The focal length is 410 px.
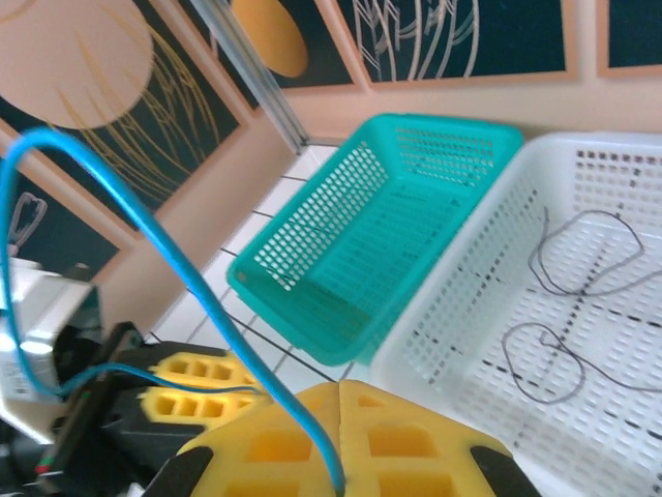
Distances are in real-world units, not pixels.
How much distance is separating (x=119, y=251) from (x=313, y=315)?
419 millimetres

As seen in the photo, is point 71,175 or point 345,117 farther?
point 345,117

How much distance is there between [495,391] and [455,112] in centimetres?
42.6

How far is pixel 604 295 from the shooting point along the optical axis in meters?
0.413

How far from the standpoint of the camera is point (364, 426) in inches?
2.74

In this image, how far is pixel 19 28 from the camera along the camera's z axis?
0.591 m

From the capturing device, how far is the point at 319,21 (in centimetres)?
65.4

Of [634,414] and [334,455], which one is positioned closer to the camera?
[334,455]

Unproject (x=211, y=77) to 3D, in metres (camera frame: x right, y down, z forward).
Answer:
(-0.235, -0.346, 0.801)

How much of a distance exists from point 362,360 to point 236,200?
58.4 centimetres

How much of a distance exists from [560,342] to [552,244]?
12.3cm

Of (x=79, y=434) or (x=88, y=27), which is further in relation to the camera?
(x=88, y=27)

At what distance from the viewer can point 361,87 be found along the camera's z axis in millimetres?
720

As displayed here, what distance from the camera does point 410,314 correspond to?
0.387m

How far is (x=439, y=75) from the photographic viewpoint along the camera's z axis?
599 millimetres

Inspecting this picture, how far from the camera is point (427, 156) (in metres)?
0.610

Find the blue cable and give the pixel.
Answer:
[155, 243]

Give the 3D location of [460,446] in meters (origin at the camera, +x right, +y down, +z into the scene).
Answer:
(0.020, 0.030, 0.063)
